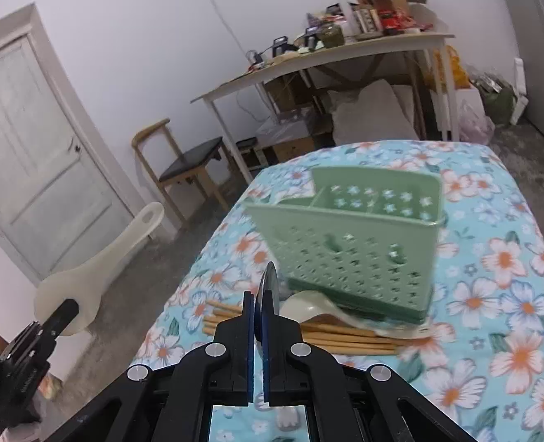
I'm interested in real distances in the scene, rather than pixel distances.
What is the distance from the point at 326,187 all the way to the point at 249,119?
218.4cm

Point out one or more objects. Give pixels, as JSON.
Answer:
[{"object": "floral tablecloth", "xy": [502, 297]}, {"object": "metal spoon", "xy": [270, 277]}, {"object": "white door", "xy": [15, 152]}]

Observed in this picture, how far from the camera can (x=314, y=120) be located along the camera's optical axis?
1344 millimetres

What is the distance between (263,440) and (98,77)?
1.787m

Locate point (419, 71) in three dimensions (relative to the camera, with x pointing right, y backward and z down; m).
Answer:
(1.013, -1.301, -1.038)

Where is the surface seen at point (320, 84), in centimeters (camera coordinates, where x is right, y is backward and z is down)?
(40.9, -185.8, -112.6)

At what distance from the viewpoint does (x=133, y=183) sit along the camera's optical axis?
1.395 meters

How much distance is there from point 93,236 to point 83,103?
86.0 centimetres

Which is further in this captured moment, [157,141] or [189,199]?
[189,199]

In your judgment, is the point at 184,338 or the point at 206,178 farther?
the point at 206,178

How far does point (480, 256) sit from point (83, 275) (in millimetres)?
419

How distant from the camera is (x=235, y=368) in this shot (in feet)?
0.228

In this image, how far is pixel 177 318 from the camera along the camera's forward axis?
335mm

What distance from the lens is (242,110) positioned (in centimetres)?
213.0

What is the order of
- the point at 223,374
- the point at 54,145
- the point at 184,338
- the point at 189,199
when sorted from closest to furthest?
the point at 223,374
the point at 184,338
the point at 54,145
the point at 189,199

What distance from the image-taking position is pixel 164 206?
5.219ft

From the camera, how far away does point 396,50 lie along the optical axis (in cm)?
63.7

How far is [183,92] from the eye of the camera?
1.643m
